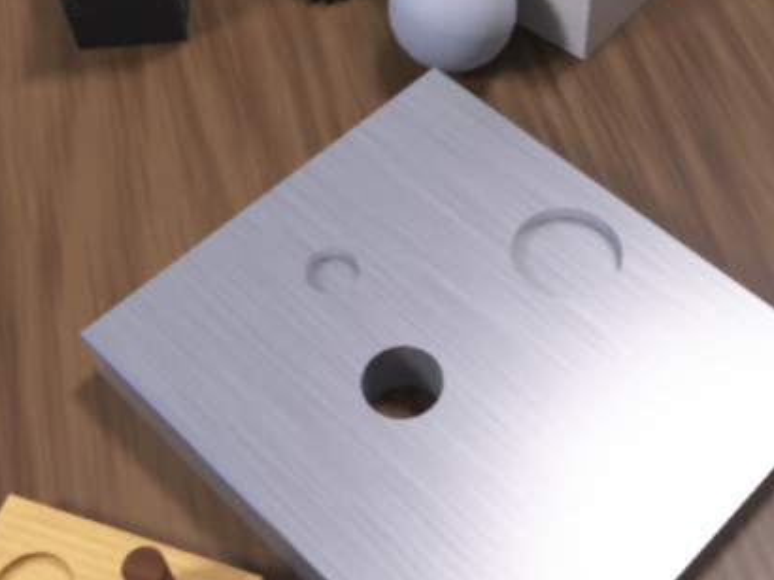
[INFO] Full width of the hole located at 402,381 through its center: 21 millimetres
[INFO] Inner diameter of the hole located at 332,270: 15 millimetres
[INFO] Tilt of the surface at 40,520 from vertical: 90 degrees
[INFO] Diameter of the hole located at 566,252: 30 millimetres
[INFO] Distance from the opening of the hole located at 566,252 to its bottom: 5 millimetres
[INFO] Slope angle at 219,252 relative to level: 0 degrees
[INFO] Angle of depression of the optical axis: 56 degrees
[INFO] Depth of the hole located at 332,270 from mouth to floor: 4 millimetres
